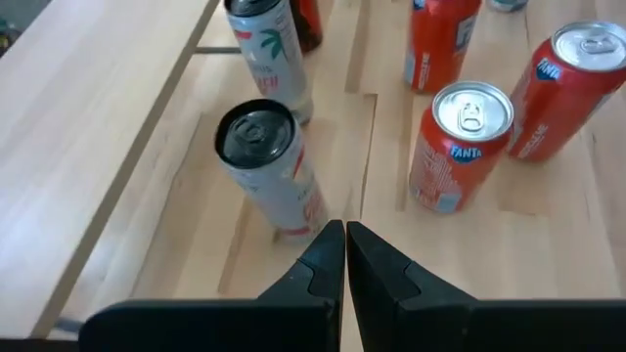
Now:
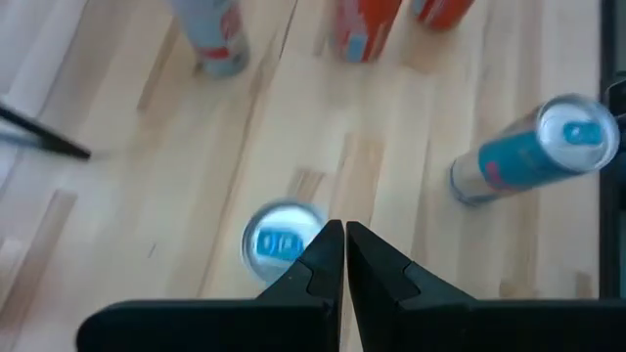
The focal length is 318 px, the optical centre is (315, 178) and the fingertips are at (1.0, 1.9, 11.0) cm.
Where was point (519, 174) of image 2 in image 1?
out of view
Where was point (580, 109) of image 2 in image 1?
out of view
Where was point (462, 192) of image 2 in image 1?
out of view
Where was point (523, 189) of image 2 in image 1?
out of view
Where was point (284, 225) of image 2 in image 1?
out of view
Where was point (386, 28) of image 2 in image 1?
[482, 184]
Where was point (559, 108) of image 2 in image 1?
out of view
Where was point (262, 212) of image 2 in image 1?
out of view
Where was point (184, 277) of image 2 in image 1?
out of view
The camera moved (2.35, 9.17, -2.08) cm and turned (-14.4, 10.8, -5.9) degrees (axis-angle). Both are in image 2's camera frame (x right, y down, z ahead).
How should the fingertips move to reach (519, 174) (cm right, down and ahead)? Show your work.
Match in image 1: out of view, so can't triangulate
Depth by eye ≈ 22.5 cm
Right of the camera ≈ 14.6 cm
Down from the camera ≈ -0.3 cm
From the fingertips = (right, down, depth) - fingertips = (14.6, -0.3, 22.5) - (1.0, 1.9, 11.0) = (13.6, -2.2, 11.5) cm
Between the fingers? no
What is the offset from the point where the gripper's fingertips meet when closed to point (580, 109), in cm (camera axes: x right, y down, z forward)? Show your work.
Match in image 1: out of view, so can't triangulate
Depth by eye ≈ 20.4 cm
Right of the camera ≈ 17.2 cm
Down from the camera ≈ -4.6 cm
From the fingertips = (right, down, depth) - fingertips = (17.2, -4.6, 20.4) - (1.0, 1.9, 11.0) = (16.2, -6.5, 9.4) cm
Between the fingers? no
